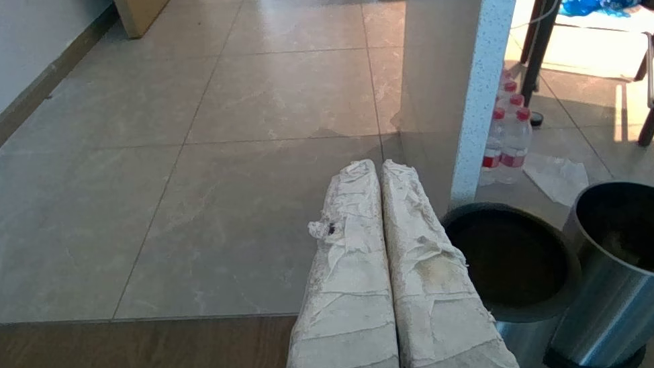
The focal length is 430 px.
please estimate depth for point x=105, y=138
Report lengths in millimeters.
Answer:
1415
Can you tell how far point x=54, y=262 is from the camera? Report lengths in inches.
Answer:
40.9
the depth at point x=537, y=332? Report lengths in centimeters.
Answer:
53.5
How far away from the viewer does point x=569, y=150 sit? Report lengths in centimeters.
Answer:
123.5
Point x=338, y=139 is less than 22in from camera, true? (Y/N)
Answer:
N
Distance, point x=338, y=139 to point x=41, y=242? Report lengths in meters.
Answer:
0.837
